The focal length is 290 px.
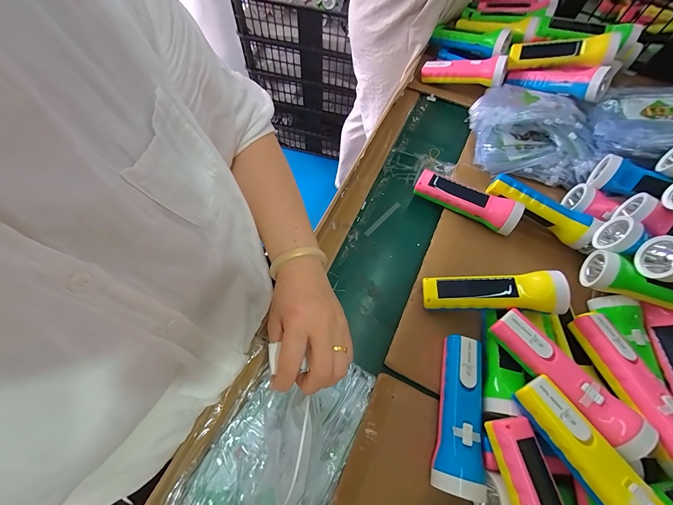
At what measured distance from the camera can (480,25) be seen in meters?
0.615

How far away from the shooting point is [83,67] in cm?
16.8

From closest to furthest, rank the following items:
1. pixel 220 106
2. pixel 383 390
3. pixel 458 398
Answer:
pixel 220 106 → pixel 458 398 → pixel 383 390

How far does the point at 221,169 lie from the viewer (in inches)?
10.51

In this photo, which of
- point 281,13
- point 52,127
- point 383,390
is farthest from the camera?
point 281,13

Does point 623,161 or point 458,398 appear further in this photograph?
point 623,161

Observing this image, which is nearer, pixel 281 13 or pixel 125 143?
pixel 125 143

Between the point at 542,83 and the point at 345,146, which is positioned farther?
the point at 345,146

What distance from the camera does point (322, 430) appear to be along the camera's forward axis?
347 mm

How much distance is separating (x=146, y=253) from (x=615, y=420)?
0.447 m

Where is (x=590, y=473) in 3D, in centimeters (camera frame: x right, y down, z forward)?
(22.8, 19.8, 25.8)

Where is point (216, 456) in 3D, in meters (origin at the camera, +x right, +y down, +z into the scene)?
(-0.135, 0.231, 0.325)

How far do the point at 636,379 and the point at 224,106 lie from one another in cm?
51.1

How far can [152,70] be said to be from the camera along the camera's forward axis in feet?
0.656

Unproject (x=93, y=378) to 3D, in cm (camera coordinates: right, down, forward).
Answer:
(-14.7, 7.7, 17.5)

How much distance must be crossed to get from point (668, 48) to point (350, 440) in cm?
97.9

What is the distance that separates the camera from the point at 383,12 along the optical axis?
601 millimetres

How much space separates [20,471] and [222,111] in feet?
0.933

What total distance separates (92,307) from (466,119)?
2.099 ft

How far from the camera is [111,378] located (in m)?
0.182

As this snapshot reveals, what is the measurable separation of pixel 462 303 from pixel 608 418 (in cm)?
16.9

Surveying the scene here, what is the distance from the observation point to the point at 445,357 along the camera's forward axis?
1.182 ft

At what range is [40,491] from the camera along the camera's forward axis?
16.8 centimetres
